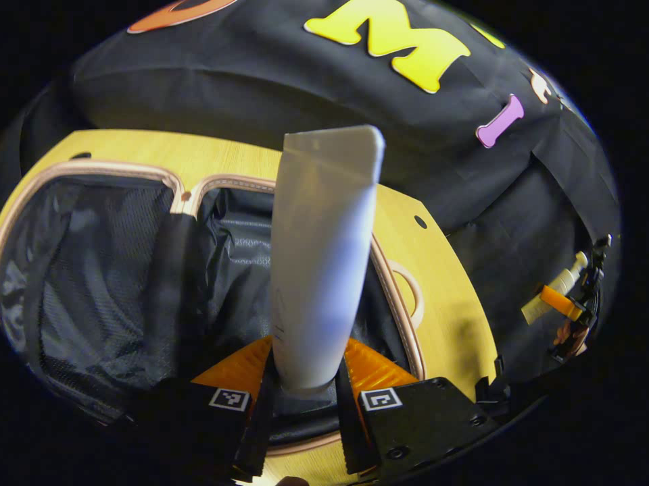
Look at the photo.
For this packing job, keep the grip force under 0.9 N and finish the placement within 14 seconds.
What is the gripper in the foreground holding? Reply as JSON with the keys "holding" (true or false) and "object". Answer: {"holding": true, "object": "white tube"}
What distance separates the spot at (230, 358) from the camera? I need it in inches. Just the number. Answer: 3.7
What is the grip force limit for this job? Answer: Under 0.9 N
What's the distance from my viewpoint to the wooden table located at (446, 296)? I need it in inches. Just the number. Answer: 16.5
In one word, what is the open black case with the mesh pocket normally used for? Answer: Storage
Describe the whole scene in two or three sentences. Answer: A gripper with orange and black fingers holds a pale tube over an open black case with a mesh pocket and tan edging. The case rests on a yellow wooden surface. Behind it is black material with colourful letters on it, including a yellow M and a purple I.
